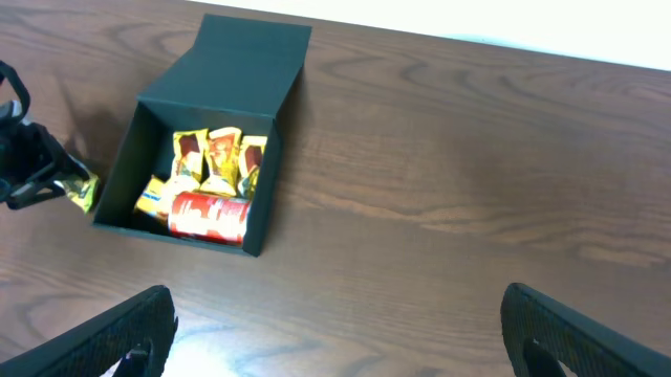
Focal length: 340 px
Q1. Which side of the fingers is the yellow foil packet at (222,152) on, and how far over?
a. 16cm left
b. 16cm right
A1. a

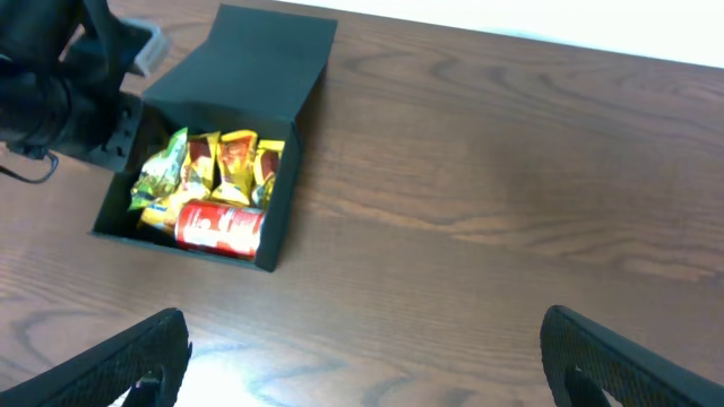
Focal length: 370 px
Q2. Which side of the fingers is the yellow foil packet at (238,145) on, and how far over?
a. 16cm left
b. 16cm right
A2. a

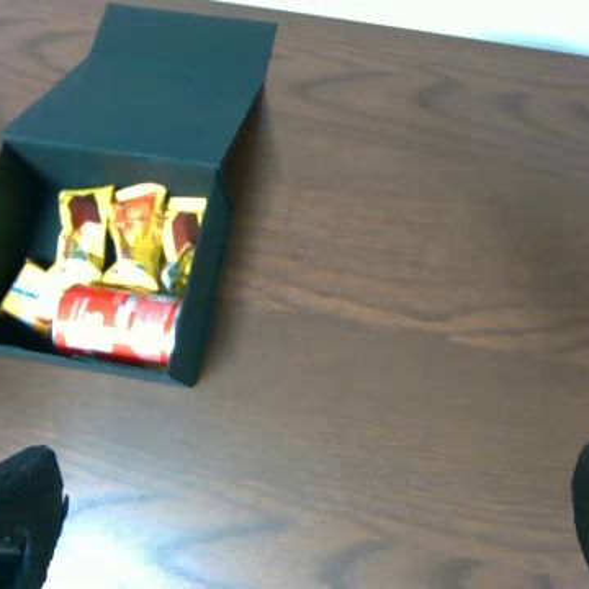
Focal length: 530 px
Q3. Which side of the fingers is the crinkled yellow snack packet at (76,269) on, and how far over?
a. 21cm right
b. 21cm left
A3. b

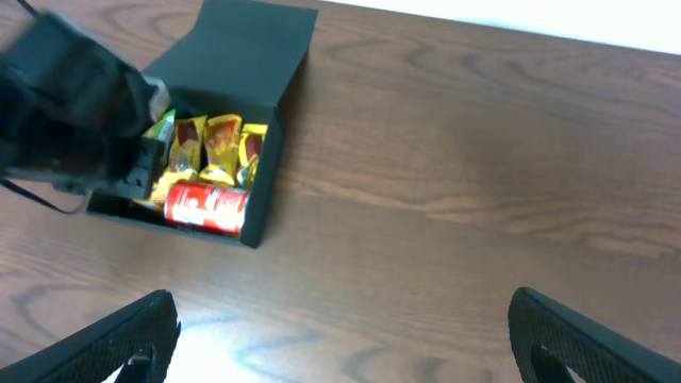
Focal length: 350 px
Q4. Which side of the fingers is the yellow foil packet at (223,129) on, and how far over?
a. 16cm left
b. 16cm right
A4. a

